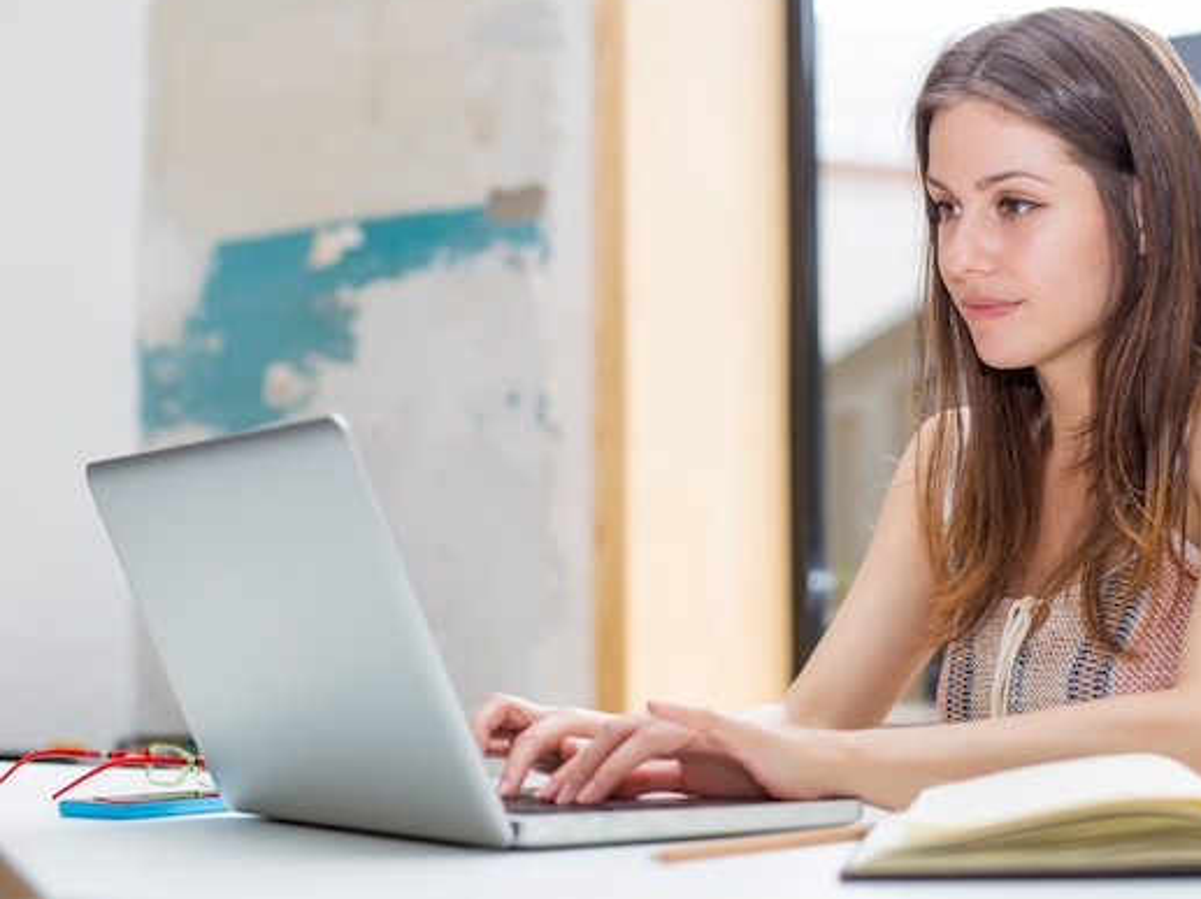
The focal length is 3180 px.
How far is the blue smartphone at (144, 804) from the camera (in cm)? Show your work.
Edge pixels: (59, 811), (223, 800)
Physical size across the view ≈ 9.6 cm
Size in pixels = sqrt((223 - 59)^2 + (811 - 800)^2) = 164 px
Distance = focal length * physical size / size in pixels = 3180 * 9.6 / 164 = 186.1 cm
